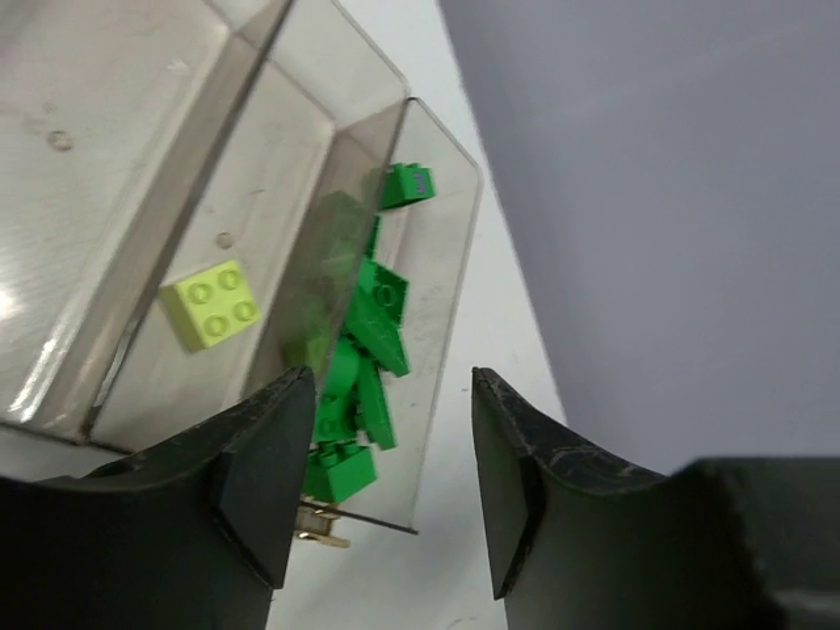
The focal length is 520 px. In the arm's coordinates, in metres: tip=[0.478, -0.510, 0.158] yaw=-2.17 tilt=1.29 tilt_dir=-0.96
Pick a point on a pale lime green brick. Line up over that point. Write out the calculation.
Pale lime green brick: pixel (211, 305)
Where the gripper would land: (171, 398)
Error right in the picture ≈ 0.002 m
Error up in the picture ≈ 0.040 m
Picture right, in the arm's axes = (cos(yaw), sin(yaw)) = (cos(-2.17), sin(-2.17)) = (-0.564, -0.826)
Picture up, in the arm's axes = (-sin(yaw), cos(yaw)) = (0.826, -0.564)
Move = error right × picture right + error up × picture up = 0.002 × (-0.564, -0.826) + 0.040 × (0.826, -0.564) = (0.032, -0.024) m
New position = tip + move = (0.478, -0.510) + (0.032, -0.024) = (0.510, -0.534) m
Length of the move = √(0.032² + (-0.024)²) = 0.040 m
Lined up already (within 0.02 m)? 0.040 ≥ 0.02, so no
